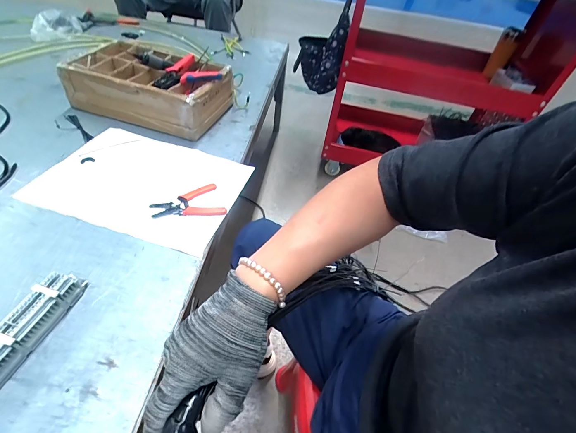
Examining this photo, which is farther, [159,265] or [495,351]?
[159,265]

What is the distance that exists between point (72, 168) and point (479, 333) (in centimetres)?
85.2

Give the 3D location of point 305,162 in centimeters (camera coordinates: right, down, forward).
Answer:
(9.6, -30.6, 170.2)

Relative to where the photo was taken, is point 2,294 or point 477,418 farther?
point 2,294

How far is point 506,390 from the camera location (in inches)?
6.80

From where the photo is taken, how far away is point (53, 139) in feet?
2.587

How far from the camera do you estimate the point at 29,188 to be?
664 millimetres

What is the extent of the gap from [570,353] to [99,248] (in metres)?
0.650

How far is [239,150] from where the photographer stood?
33.28 inches

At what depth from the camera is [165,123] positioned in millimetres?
839

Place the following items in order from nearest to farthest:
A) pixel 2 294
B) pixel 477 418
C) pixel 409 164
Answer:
pixel 477 418 → pixel 409 164 → pixel 2 294

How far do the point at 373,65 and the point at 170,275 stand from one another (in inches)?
44.12

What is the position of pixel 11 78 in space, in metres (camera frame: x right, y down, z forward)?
(-0.915, -0.457, 1.003)

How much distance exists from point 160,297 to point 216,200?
0.252 meters

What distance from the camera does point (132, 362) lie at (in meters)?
0.441

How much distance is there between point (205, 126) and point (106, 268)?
48.3cm

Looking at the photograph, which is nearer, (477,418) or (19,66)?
(477,418)

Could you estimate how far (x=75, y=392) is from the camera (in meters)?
0.409

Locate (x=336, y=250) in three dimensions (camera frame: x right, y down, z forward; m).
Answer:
(0.048, 0.033, 0.297)

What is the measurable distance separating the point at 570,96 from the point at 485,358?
1234 mm

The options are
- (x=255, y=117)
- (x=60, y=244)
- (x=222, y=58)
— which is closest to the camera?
(x=60, y=244)

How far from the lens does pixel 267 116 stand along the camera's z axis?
1791 millimetres

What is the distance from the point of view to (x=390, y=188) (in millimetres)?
294
